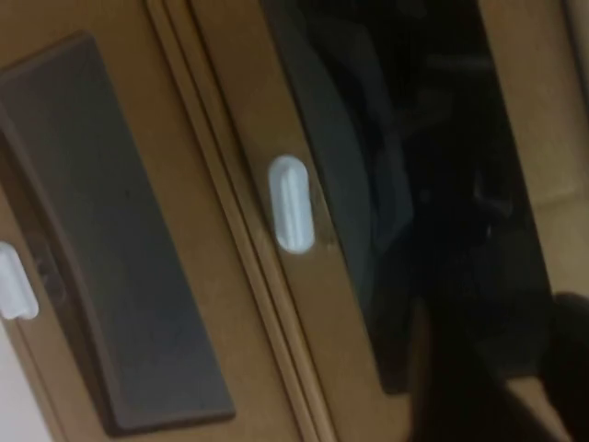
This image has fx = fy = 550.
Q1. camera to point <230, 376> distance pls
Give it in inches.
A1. 10.0

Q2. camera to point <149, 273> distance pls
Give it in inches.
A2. 9.9

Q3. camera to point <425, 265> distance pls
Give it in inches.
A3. 8.4

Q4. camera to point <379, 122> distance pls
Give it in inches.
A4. 8.1

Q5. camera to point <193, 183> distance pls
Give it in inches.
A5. 9.2

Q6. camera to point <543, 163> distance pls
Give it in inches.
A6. 7.4

